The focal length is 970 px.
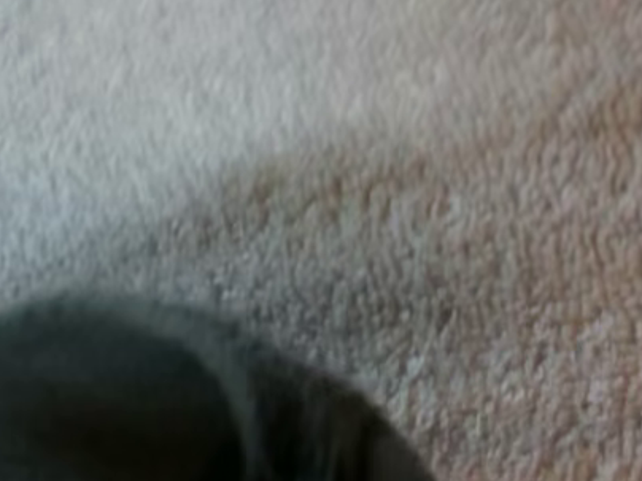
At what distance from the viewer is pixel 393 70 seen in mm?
173

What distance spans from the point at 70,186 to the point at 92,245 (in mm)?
12

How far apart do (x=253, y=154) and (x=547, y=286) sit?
56mm

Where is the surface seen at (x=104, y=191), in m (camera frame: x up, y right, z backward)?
(0.009, -0.041, -0.180)

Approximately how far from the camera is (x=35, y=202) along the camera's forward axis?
182 millimetres

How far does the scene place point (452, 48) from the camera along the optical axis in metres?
0.172

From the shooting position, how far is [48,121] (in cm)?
18.4

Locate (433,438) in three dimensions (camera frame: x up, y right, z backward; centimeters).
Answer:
(-3.3, 1.9, -16.1)

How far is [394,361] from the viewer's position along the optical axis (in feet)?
0.540

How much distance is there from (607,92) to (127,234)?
0.087 metres

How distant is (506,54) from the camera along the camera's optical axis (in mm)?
170

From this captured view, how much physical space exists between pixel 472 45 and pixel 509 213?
0.099ft

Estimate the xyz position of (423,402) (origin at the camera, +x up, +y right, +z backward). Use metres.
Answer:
(-0.027, 0.017, -0.163)

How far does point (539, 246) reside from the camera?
0.537ft

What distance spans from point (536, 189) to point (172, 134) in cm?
6.6

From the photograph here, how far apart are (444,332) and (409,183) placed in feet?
0.087

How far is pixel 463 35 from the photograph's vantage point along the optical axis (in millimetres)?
172

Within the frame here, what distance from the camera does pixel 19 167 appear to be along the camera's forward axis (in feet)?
0.603
